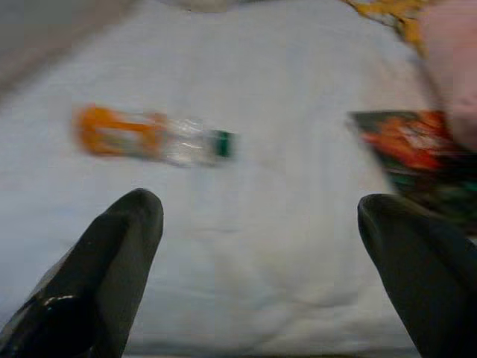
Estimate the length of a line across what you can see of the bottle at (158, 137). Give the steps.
Actual size ≈ 18.7 cm
Opposite edges: (77, 127), (230, 147)
Size in the image = √((230 − 77)² + (147 − 127)²) = 154 px
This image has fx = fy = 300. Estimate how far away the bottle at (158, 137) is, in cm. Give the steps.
Depth = focal length × actual size / size in the image = 300 × 18.7 / 154 = 36.4 cm
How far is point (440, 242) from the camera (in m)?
0.067
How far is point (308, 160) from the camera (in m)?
0.382
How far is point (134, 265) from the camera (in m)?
0.076
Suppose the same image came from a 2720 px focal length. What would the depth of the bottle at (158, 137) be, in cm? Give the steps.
Depth = focal length × actual size / size in the image = 2720 × 18.7 / 154 = 330.3 cm
